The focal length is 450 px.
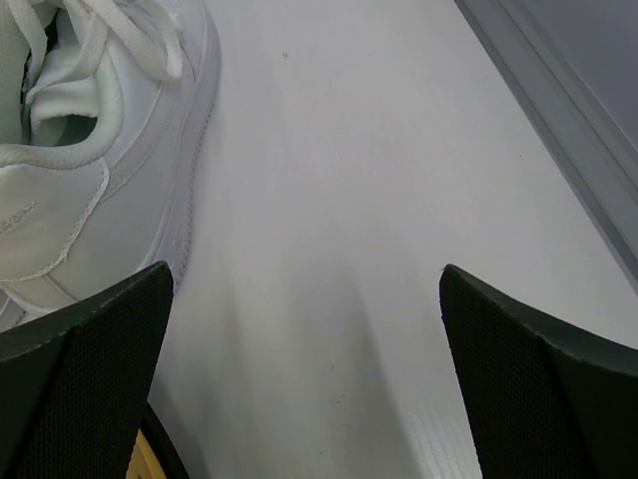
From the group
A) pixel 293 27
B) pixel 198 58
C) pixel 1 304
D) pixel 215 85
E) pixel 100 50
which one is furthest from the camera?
pixel 293 27

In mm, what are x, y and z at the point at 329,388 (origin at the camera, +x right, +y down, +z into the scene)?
(5, 65, 200)

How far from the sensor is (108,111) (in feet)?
0.554

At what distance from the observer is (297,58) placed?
0.305m

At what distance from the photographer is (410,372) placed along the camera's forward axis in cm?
20.4

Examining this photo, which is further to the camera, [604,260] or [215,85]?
[215,85]

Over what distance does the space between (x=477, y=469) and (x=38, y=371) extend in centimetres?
17.1

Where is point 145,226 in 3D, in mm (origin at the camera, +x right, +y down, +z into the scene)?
(-73, -6, 187)

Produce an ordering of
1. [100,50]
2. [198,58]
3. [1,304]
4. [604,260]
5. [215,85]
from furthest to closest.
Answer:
[215,85], [198,58], [604,260], [1,304], [100,50]

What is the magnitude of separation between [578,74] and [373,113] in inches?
7.94

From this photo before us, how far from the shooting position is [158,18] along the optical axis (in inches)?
7.99

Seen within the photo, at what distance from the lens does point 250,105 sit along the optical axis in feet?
0.928

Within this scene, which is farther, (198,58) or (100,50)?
(198,58)

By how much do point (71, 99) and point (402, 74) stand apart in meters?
0.202

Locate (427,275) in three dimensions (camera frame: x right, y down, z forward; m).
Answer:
(0.054, 0.018, 0.226)

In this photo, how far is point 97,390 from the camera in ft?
0.331

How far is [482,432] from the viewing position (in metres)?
0.119

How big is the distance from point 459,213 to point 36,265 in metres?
0.197

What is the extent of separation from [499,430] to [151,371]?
0.096 meters

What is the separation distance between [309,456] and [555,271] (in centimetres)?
14.9

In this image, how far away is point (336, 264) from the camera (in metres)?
0.229

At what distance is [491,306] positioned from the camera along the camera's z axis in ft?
0.369

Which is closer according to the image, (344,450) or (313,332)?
(344,450)
